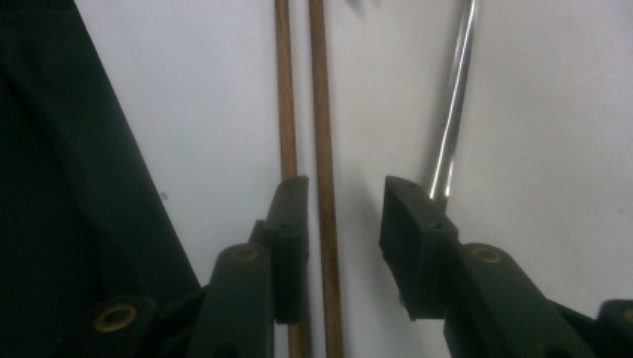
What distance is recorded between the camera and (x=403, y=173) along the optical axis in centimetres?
12.5

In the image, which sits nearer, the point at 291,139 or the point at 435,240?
the point at 435,240

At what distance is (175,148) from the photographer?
0.13 meters

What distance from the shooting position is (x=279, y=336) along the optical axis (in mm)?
126

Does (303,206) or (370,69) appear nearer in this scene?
(303,206)

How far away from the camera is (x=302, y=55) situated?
12.9cm

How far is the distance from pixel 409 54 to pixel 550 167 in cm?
6.8

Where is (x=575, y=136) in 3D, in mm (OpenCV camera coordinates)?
(98, -16, 121)

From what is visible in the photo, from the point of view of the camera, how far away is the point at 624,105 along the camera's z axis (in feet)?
0.39

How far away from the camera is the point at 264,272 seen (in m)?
0.06

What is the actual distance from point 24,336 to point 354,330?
0.15 m

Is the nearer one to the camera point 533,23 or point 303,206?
point 303,206

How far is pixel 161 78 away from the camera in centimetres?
13.3

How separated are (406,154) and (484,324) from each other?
79 millimetres

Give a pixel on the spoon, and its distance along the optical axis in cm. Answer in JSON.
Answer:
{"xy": [453, 112], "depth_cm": 12.4}

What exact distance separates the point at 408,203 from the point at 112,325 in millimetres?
67

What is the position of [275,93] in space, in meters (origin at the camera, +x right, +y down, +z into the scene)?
(-0.016, -0.035, 0.129)

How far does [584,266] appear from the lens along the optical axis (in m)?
0.12
